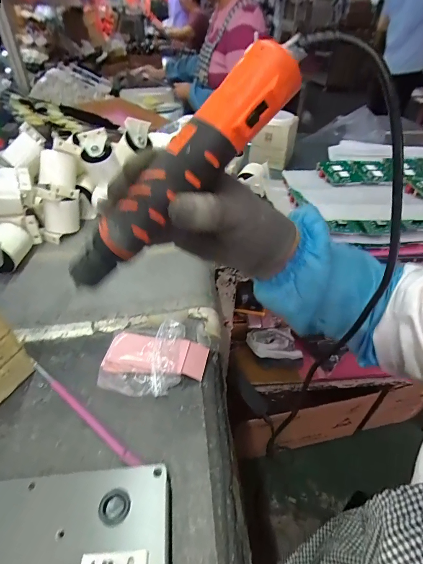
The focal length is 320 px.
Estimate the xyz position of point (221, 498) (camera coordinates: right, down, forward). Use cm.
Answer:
(0.9, 19.2, 28.1)

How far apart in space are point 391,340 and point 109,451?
0.302 m

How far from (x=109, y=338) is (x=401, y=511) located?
34.6 centimetres

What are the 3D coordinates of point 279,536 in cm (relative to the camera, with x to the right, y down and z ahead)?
(18.2, 68.6, 85.0)

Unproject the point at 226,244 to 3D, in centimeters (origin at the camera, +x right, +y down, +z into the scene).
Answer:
(1.3, -3.1, 26.6)

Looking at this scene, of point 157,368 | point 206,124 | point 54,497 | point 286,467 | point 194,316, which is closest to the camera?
point 206,124

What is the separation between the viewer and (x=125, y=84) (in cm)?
177.6

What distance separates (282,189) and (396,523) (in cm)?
63.7

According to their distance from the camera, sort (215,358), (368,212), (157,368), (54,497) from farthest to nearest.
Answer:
1. (368,212)
2. (215,358)
3. (157,368)
4. (54,497)

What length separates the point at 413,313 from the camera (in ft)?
0.945

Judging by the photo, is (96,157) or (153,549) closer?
(153,549)

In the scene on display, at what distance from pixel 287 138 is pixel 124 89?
1320mm

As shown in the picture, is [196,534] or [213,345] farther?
[213,345]

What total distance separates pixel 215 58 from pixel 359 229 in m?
1.307

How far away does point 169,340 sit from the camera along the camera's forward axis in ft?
1.244

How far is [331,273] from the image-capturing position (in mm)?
305

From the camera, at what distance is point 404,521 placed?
19.2 cm

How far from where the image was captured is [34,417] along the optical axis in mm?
340

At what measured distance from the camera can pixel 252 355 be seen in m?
0.870

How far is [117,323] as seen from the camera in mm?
436

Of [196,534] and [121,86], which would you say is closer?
[196,534]

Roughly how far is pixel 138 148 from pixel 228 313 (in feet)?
1.228

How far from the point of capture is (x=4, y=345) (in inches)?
13.16
